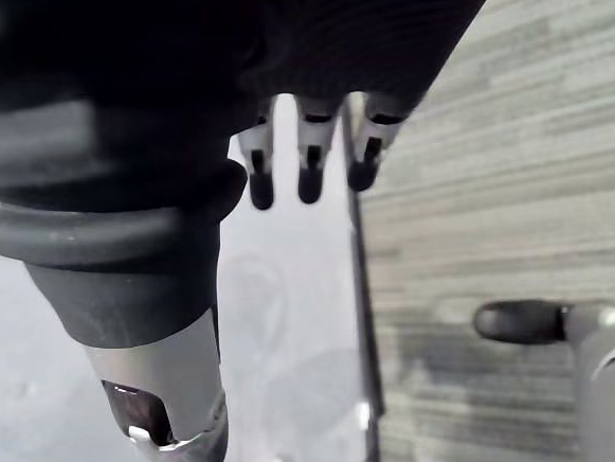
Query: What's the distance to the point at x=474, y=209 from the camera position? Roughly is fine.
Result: Approx. 59 centimetres.
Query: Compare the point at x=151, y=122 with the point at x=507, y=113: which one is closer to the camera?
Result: The point at x=151, y=122.
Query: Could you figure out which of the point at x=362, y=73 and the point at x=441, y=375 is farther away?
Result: The point at x=441, y=375.
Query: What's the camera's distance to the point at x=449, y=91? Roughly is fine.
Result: Approx. 63 centimetres.
